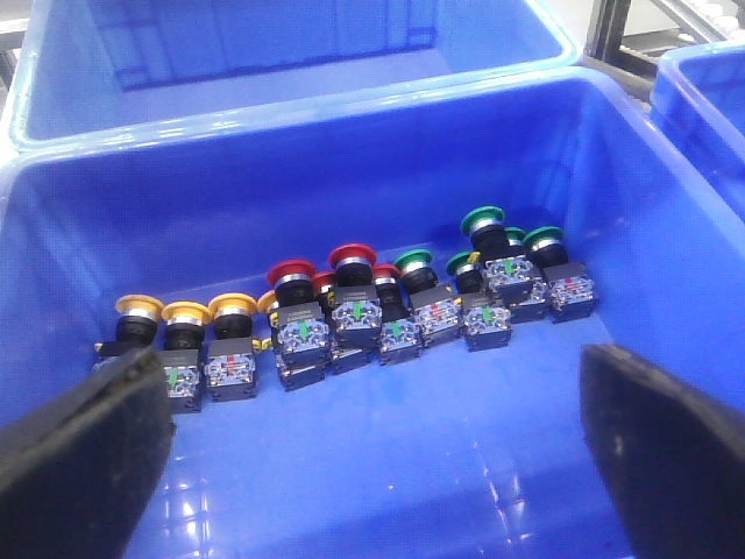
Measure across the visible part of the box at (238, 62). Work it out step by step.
Real size ~ 43.1 cm
Endpoints: (16, 76), (573, 41)
Size in the image = sqrt((573 - 16)**2 + (76 - 41)**2) = 558 px
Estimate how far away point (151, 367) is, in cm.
9.2
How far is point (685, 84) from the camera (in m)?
0.412
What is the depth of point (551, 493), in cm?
39.0
